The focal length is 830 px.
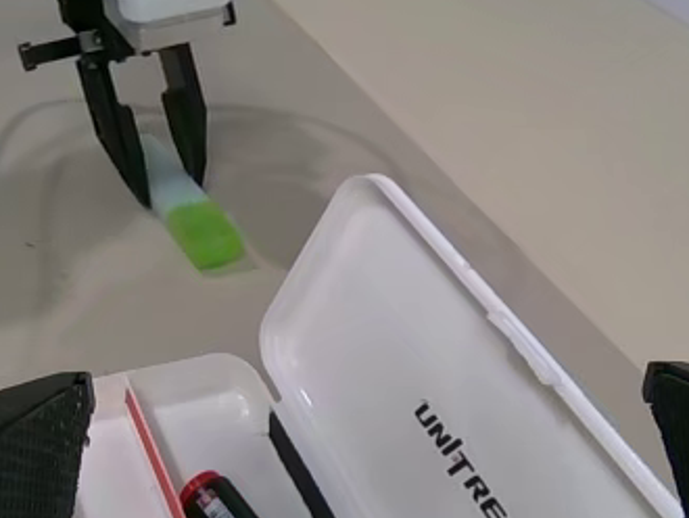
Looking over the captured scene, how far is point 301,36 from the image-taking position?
587 mm

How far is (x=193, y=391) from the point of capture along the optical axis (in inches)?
12.01

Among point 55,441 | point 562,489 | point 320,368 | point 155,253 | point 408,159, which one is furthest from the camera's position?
point 408,159

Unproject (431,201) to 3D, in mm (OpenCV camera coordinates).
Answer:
(46, -30, 445)

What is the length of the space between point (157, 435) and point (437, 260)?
12.0cm

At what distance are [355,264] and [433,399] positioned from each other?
0.183 ft

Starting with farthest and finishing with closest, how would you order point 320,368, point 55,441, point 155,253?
point 155,253
point 320,368
point 55,441

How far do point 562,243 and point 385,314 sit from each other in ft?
0.640

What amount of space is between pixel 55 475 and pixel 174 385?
0.219 m

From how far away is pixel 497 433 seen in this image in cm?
22.6

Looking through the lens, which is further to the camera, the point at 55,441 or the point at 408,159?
the point at 408,159

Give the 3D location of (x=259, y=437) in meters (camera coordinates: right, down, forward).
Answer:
(-0.031, 0.065, 0.294)

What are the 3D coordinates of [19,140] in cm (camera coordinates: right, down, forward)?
(-16.5, -6.0, 41.8)

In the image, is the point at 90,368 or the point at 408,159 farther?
the point at 408,159

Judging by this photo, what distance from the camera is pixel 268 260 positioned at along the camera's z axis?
0.376m

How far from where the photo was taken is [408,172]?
464 millimetres

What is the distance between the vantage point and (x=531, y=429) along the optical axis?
21.7 centimetres

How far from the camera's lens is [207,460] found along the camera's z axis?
28.2 cm

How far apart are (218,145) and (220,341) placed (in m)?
0.151

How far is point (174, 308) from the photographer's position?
1.115 ft

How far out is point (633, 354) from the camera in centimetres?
37.1

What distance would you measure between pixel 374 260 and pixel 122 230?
0.152m
